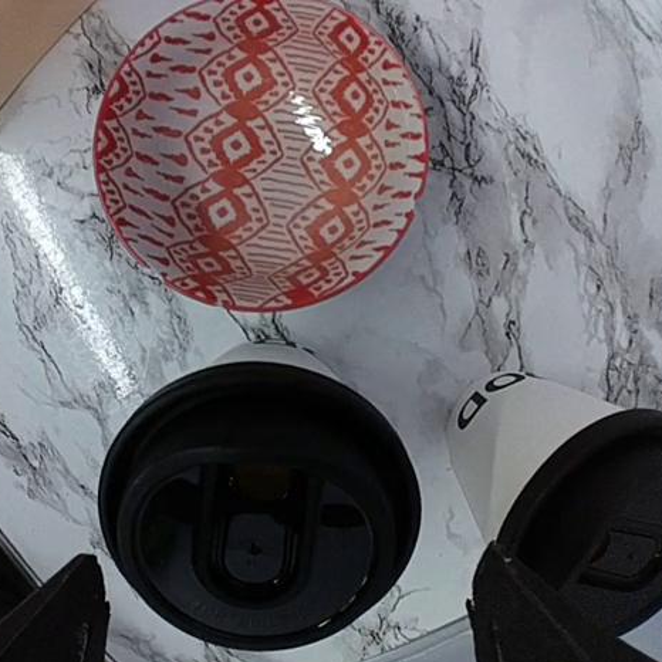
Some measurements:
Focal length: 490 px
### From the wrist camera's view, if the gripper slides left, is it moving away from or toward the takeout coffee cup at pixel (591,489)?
Away from

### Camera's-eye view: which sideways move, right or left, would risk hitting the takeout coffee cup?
Right

